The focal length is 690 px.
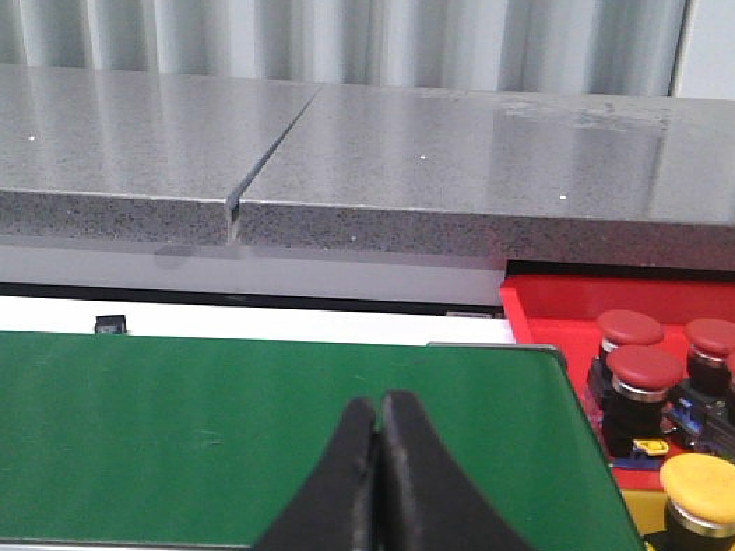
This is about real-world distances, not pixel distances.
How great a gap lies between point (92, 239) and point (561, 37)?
0.80 m

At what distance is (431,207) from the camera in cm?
52.8

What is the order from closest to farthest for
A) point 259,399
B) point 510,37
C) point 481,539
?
1. point 481,539
2. point 259,399
3. point 510,37

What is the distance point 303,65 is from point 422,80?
0.19 m

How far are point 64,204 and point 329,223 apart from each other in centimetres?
20.1

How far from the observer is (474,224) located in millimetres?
525

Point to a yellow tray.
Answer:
(637, 499)

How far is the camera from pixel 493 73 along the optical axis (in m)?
1.06

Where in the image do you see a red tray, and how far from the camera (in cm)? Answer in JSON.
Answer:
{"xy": [556, 308], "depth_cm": 55.8}

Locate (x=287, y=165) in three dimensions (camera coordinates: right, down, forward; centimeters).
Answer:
(-7.2, -9.9, 61.9)

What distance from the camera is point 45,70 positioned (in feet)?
3.43

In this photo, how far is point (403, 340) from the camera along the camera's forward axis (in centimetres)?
52.8

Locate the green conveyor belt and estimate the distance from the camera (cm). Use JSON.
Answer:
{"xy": [213, 431], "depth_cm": 31.5}

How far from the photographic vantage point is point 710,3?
1011 millimetres

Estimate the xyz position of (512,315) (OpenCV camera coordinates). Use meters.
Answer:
(0.107, 0.029, 0.507)

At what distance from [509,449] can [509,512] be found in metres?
0.04

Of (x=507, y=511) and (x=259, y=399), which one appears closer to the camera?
(x=507, y=511)

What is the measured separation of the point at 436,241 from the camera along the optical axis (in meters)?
0.53

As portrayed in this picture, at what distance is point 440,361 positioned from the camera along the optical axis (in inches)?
14.70
